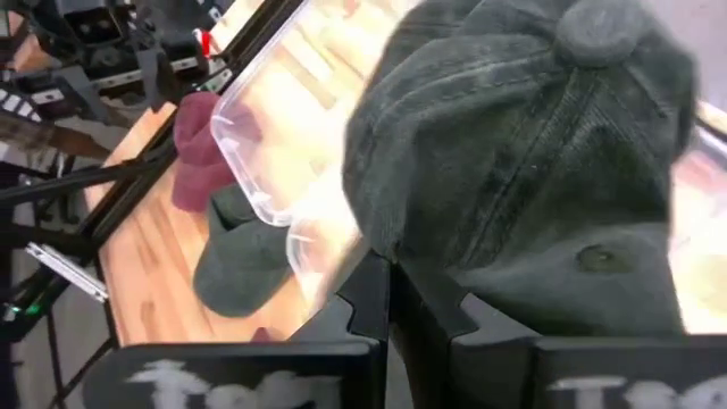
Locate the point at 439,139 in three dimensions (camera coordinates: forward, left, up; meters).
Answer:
(0.105, -0.022, 0.019)

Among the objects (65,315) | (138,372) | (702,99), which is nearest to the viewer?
(138,372)

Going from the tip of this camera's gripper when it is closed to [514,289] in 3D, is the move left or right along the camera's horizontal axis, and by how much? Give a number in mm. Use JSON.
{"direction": "right", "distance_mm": 32}

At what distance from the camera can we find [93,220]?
28.58 inches

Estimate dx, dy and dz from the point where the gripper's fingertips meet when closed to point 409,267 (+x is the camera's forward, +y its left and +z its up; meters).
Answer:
(-0.021, -0.001, 0.004)

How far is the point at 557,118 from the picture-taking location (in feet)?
0.338

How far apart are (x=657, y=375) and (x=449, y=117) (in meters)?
0.081

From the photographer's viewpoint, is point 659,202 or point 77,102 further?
point 77,102

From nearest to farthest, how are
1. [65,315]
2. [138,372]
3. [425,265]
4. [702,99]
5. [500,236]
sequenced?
[138,372] → [425,265] → [500,236] → [702,99] → [65,315]

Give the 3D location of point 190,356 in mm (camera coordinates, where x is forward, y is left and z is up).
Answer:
(34, 16, -14)

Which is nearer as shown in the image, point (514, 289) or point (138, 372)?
point (138, 372)

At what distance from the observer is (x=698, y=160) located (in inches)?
12.38

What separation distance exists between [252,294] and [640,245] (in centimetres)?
45.7

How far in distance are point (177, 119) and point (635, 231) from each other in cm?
62.2

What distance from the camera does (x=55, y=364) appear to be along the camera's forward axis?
2149 mm

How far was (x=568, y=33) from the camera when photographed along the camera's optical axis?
0.334 ft

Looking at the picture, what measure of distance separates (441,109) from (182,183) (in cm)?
56.7

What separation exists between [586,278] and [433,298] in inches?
2.20

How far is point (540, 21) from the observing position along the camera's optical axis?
4.28 inches

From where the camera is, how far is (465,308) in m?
0.068

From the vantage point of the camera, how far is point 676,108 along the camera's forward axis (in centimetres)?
10.4

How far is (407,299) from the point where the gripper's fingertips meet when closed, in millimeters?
25

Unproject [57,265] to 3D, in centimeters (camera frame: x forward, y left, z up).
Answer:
(65.1, 54.1, -10.7)

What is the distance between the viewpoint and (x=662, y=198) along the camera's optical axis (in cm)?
10.5

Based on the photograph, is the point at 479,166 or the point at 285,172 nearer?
the point at 479,166

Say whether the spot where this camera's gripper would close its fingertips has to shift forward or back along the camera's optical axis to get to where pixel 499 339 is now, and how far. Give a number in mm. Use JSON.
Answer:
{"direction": "back", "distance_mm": 51}

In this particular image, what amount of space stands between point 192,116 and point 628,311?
0.604 metres
